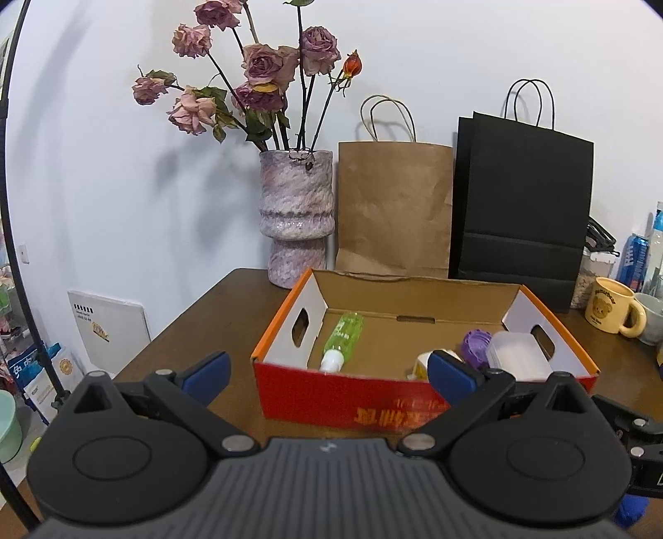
[request] Say which is more distant from the camera: the green bottle at column 343, row 335 or the red cardboard box at column 331, row 398.
[reply] green bottle
[request] Between the surface at column 141, row 219 and the surface at column 350, row 122, what's closest to the camera?
[reply] surface at column 350, row 122
[request] Tell me which of the surface at column 253, row 421 and the surface at column 120, row 457 is more distant from the lens.
[reply] surface at column 253, row 421
